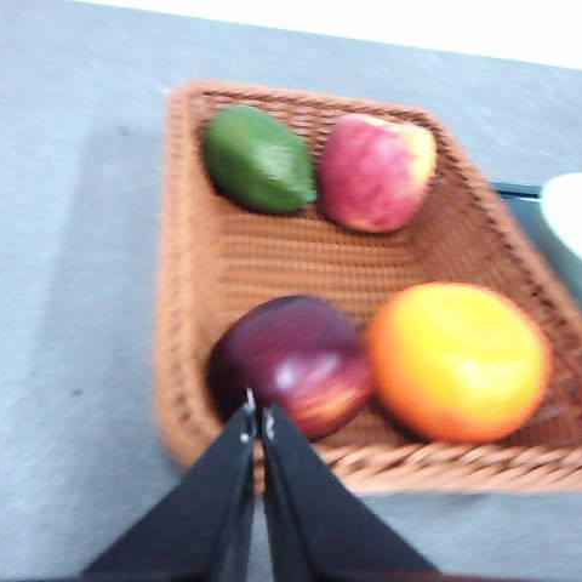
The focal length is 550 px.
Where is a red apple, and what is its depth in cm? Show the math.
Location: (376, 169)
Endpoints: (364, 230), (386, 121)
Apparent size = √((386 − 364)² + (230 − 121)²) = 111 px
Physical size ≈ 6.7 cm
Distance = focal length × physical size / apparent size = 550 × 6.7 / 111 = 33.2 cm
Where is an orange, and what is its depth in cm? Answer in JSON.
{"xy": [460, 358], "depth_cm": 22.2}
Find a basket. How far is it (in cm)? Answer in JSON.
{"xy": [228, 257], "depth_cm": 33.2}
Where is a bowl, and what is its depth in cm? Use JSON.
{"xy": [581, 203], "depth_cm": 38.3}
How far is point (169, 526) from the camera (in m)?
0.078
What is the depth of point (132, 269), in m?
0.328
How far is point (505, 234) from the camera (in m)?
0.308
